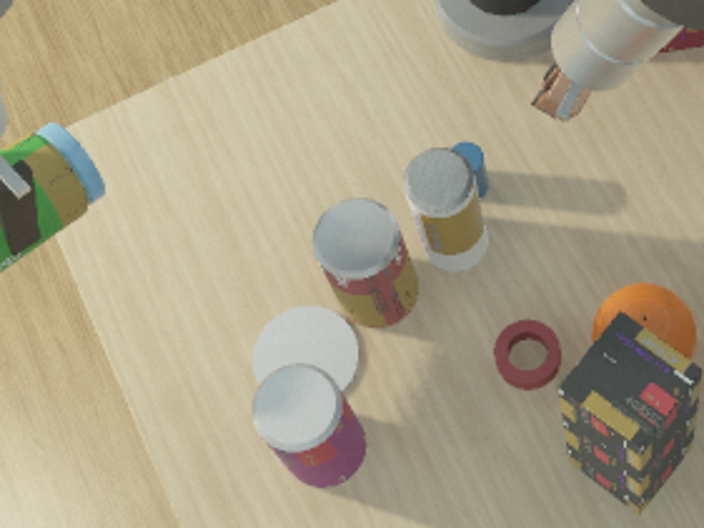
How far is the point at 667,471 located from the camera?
1.186 metres

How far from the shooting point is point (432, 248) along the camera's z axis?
126.5cm

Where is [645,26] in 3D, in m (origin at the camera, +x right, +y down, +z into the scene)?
(0.193, -0.157, 1.038)

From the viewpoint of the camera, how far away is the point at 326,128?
1370mm

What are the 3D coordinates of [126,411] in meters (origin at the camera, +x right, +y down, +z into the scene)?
(-0.311, 0.206, 2.272)

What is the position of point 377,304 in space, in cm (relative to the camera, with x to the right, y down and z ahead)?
(2.0, 3.1, 124.1)

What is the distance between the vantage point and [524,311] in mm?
1281

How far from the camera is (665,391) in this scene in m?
1.028

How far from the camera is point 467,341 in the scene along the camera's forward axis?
1.280m

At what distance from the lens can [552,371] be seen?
4.067 feet

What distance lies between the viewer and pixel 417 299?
1.295 meters

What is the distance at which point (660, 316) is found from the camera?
118.4 centimetres
